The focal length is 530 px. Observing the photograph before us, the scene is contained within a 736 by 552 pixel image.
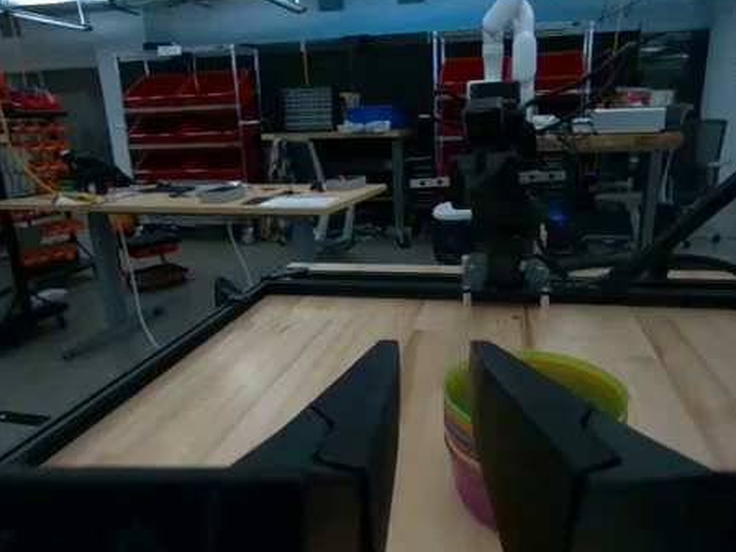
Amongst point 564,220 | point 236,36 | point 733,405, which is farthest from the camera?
point 236,36

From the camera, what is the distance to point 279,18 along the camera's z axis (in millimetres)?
4999

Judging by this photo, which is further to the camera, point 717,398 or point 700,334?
point 700,334

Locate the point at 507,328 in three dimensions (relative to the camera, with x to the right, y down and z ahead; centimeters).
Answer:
(17.6, 6.6, 65.9)

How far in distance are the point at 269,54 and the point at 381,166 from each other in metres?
1.610

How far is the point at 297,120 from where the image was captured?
14.042ft

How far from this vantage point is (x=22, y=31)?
5250 mm

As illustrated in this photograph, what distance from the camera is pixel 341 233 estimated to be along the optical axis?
3807 millimetres

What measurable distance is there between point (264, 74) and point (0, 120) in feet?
7.810

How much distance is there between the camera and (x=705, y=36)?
13.531ft

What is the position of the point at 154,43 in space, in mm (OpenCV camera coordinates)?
(-2042, -2242, 5195)

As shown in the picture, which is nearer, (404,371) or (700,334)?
(404,371)

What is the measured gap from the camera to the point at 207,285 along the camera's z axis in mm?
3830

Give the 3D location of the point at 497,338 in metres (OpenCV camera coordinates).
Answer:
(0.157, 0.075, 0.632)

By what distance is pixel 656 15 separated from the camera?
13.617 ft

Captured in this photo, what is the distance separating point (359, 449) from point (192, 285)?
397.8 centimetres

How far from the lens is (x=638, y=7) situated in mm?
4170

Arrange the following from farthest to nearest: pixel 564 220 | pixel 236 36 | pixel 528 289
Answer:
pixel 236 36 > pixel 564 220 > pixel 528 289

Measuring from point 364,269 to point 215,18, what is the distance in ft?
16.635

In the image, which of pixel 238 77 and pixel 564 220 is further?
pixel 238 77

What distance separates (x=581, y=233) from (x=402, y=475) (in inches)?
103.21

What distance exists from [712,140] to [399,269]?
339.7 centimetres

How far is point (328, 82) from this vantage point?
4.652 metres
